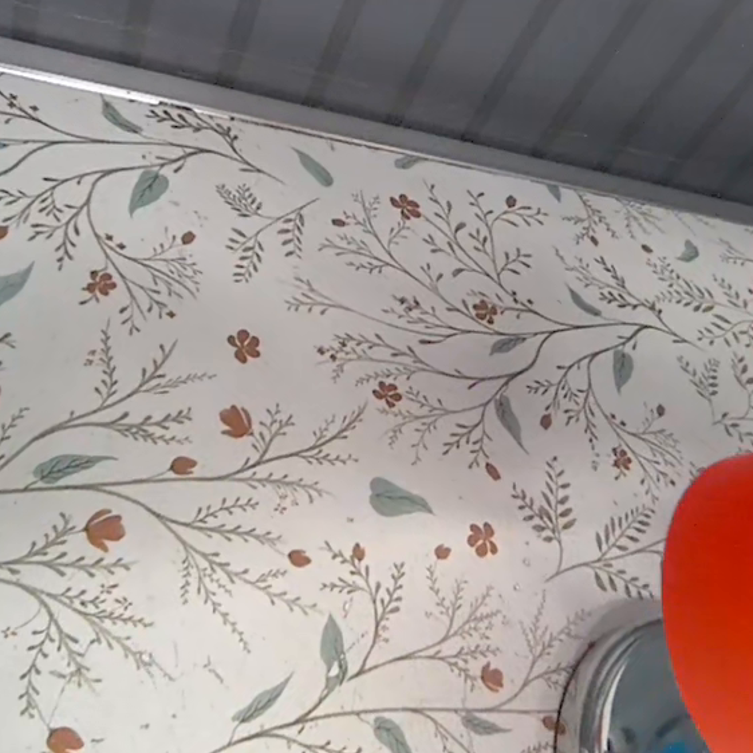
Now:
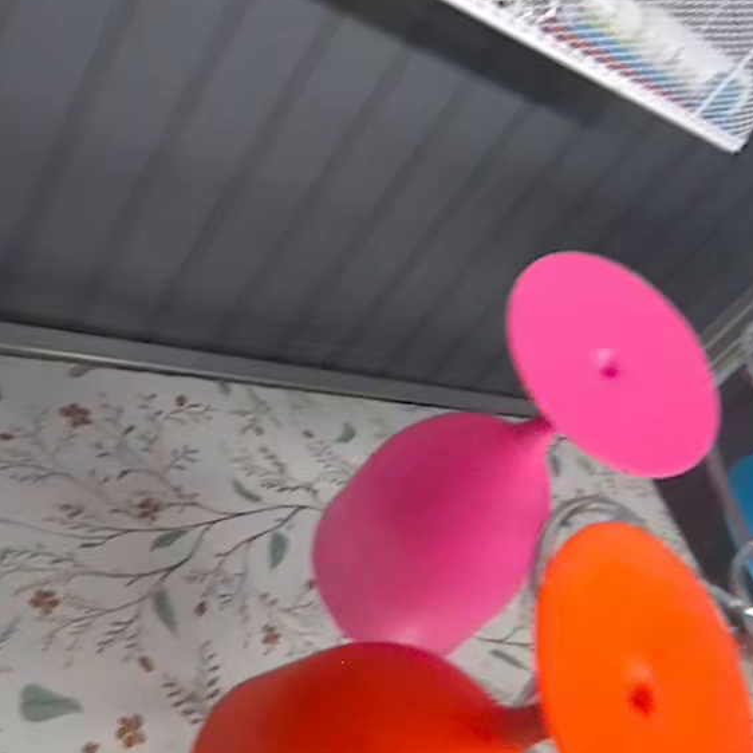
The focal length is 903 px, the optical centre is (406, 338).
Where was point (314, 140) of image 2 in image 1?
out of view
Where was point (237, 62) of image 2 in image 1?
out of view
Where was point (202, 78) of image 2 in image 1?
out of view
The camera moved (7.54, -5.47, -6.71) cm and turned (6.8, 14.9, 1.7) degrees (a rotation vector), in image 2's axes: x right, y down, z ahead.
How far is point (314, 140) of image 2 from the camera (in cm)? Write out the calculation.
Match in image 1: out of view, so can't triangulate
Estimated depth ~ 60.2 cm
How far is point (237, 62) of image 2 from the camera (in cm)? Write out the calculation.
Match in image 1: out of view, so can't triangulate
Estimated depth ~ 53.8 cm
